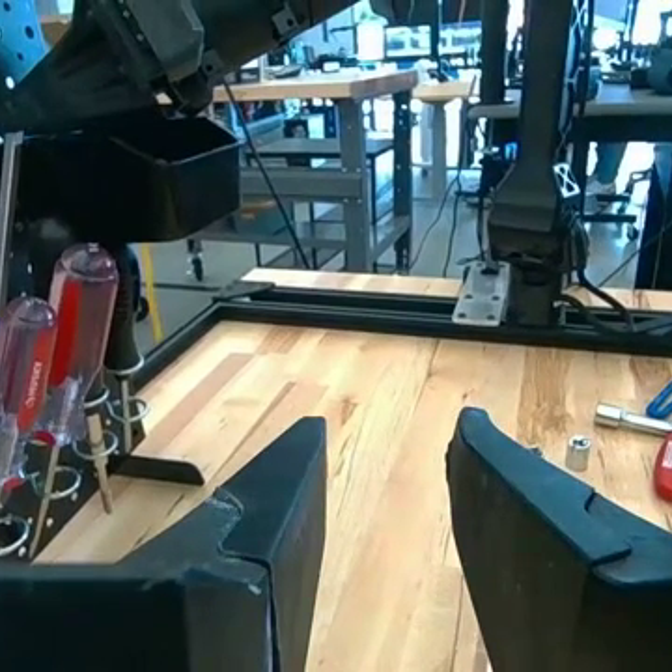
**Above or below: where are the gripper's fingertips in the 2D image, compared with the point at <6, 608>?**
above

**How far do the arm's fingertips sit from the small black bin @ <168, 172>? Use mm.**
227mm

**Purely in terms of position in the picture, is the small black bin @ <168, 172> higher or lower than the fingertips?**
higher

